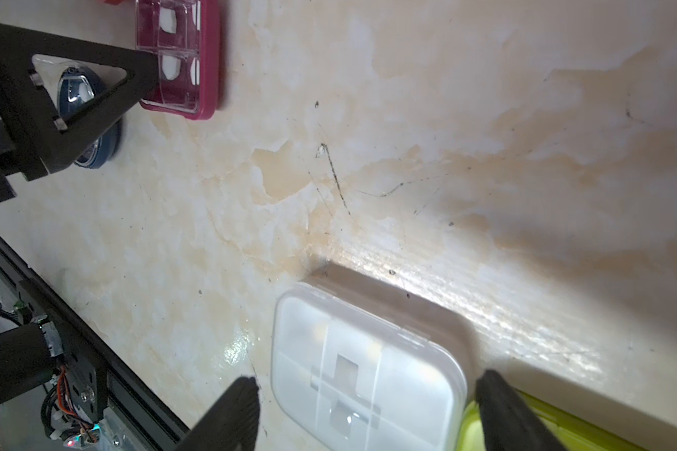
Input: How far forward until the jaws are level with the lid at pixel 367,384? A rough figure will do.
Output: 4 cm.
Input: Gripper aimed at the lid at pixel 367,384, within 3.8 cm? Return a boolean.
Output: False
